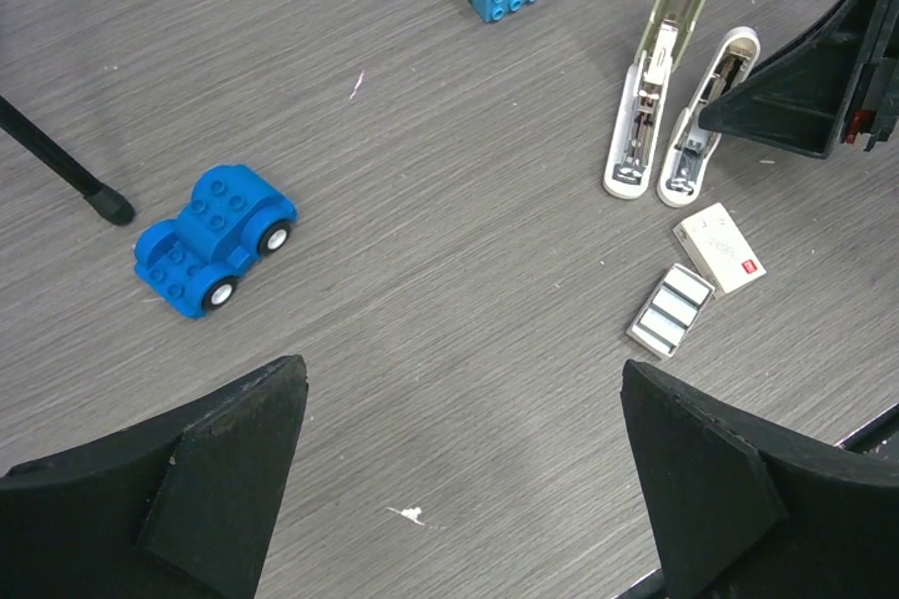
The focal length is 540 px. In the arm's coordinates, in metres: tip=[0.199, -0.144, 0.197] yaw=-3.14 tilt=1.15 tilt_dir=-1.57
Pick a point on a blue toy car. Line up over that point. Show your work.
Blue toy car: at (197, 250)
Spot straight below the gripper: (461, 414)
Offset right in the picture ~ -0.158 m
Offset up in the picture ~ 0.093 m
Picture right, in the arm's axes = (cos(yaw), sin(yaw)) = (cos(-3.14), sin(-3.14)) = (-1.000, -0.002)
Picture up, in the arm's axes = (-sin(yaw), cos(yaw)) = (0.002, -1.000)
Move = offset right * picture right + offset up * picture up = -0.158 * (-1.000, -0.002) + 0.093 * (0.002, -1.000) = (0.158, -0.093) m
Target = tip + move = (0.199, -0.144) + (0.158, -0.093) = (0.357, -0.237) m
Distance to move = sqrt(0.158**2 + (-0.093)**2) = 0.183 m
Lined up before moving (within 0.02 m)? 0.183 >= 0.02, so no
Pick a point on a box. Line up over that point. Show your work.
Box: at (712, 240)
Spot straight below the gripper: (461, 414)
Offset right in the picture ~ 0.160 m
Offset up in the picture ~ 0.109 m
Picture right, in the arm's axes = (cos(yaw), sin(yaw)) = (cos(-3.14), sin(-3.14)) = (-1.000, -0.002)
Picture up, in the arm's axes = (-sin(yaw), cos(yaw)) = (0.002, -1.000)
Move = offset right * picture right + offset up * picture up = 0.160 * (-1.000, -0.002) + 0.109 * (0.002, -1.000) = (-0.160, -0.109) m
Target = tip + move = (0.199, -0.144) + (-0.160, -0.109) = (0.039, -0.253) m
Distance to move = sqrt((-0.160)**2 + (-0.109)**2) = 0.194 m
Lined up before moving (within 0.02 m)? 0.194 >= 0.02, so no
